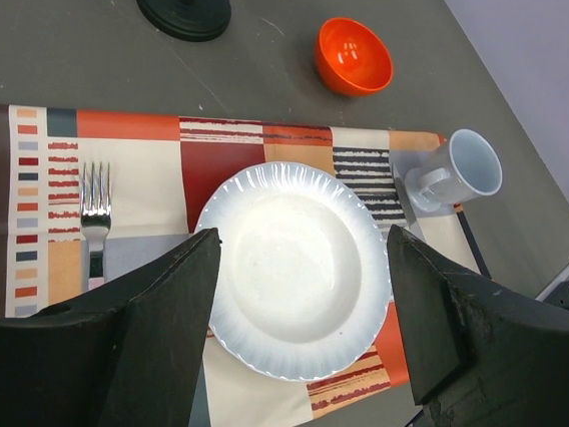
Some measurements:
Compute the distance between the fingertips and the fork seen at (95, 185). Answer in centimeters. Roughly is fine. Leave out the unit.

28

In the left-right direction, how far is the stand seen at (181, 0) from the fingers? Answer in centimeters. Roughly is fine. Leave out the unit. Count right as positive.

-14

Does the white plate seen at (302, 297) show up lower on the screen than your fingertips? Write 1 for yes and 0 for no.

1

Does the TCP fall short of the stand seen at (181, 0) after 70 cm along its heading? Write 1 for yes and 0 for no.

0

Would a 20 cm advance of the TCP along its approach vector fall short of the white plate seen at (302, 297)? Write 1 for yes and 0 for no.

0

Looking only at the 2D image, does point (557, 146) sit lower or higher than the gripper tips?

higher

